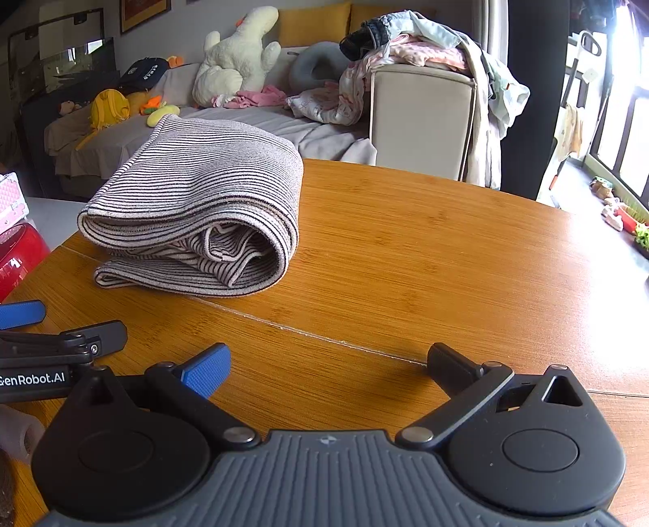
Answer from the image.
Q1. Tell me the distance from the camera to point (413, 486). In millimetres, please. Use a full sentence.
A1. Point (413, 486) lies at roughly 41 mm from the camera.

Q2. Determine whether point (285, 104) is positioned at a distance of less than 2000 mm from the camera. Return a boolean.
A2. True

Q3. farther from camera: point (192, 404) or point (408, 335)? Use a full sentence.
A3. Of point (192, 404) and point (408, 335), the one with the larger depth is point (408, 335).

Q4. whats closer to the camera point (144, 346) or point (467, 74)
Use a full sentence.
A4. Checking point (144, 346) against point (467, 74), the one with less depth is point (144, 346).

Q5. what depth is point (463, 126) at
In millimetres, please. Use a full sentence.
A5. From where the picture was taken, point (463, 126) is about 574 mm away.

Q6. Estimate the real-world distance between point (467, 74) and point (192, 404). In millimetres, please. Use a full sentence.
A6. Taking depth into account, point (467, 74) and point (192, 404) are 821 mm apart.

